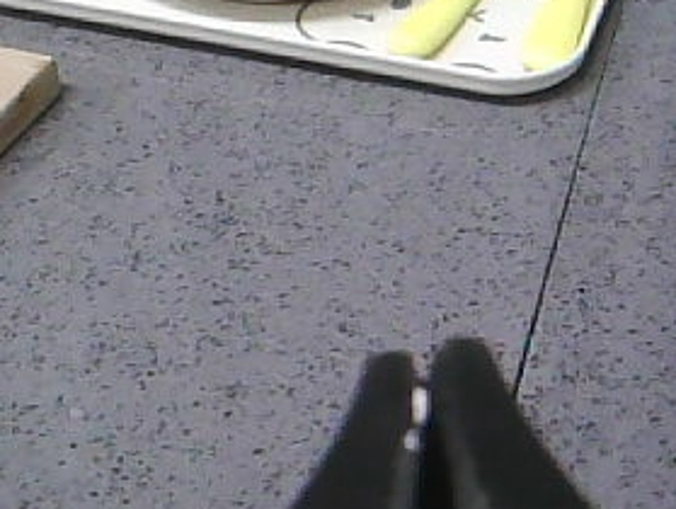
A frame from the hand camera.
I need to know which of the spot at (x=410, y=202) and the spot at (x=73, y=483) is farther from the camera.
spot at (x=410, y=202)
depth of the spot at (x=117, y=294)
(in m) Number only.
0.394
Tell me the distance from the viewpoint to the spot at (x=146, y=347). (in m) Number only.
0.376
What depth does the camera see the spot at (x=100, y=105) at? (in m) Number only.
0.473
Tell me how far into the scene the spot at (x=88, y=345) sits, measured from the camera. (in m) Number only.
0.379
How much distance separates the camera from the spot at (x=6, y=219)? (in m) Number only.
0.424
